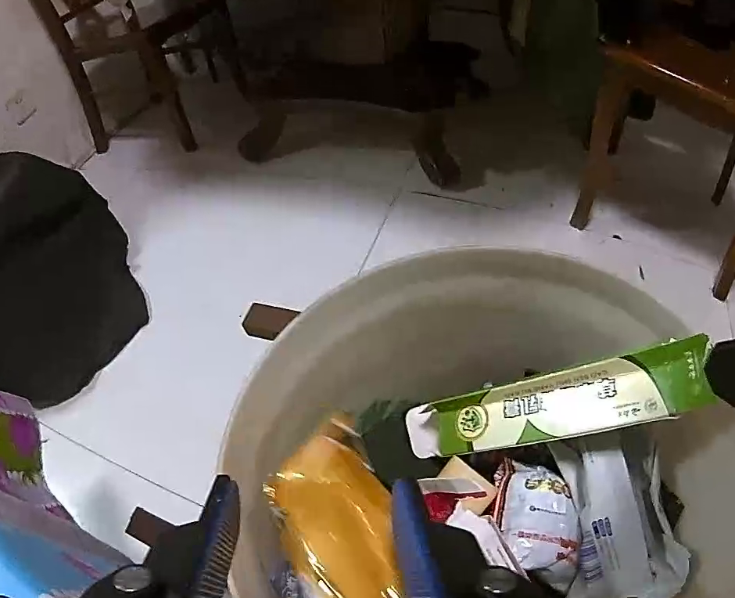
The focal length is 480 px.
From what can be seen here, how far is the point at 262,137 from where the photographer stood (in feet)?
3.735

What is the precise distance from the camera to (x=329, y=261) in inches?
35.85

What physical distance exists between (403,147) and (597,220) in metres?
0.490

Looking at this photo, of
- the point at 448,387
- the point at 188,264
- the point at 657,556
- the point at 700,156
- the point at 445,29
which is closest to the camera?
the point at 657,556

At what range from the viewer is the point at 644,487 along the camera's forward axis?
0.201 meters

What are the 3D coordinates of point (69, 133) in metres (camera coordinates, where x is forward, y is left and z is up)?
(1.270, 0.929, 0.571)

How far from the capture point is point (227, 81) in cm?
156.0

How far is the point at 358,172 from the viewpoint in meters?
1.092

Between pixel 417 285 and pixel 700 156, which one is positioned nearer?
pixel 417 285

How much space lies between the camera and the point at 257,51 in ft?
4.384

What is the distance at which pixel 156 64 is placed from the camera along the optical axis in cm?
107.3

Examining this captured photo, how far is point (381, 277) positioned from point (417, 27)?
95.5cm

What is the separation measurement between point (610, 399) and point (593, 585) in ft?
0.302

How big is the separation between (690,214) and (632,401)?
104.8 cm

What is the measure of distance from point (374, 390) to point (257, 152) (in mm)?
1009

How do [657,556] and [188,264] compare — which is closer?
[657,556]

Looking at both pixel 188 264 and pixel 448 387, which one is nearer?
pixel 448 387

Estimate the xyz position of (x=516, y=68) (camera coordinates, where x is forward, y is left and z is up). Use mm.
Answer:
(1272, -453, 694)

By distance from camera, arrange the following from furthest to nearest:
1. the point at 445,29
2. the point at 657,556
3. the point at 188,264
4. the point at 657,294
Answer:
the point at 445,29
the point at 188,264
the point at 657,294
the point at 657,556

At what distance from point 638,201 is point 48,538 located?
118.9 centimetres

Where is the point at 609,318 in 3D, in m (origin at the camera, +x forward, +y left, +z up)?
(0.233, -0.129, -0.007)

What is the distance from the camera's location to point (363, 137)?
119.2 cm

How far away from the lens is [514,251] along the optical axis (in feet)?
0.779
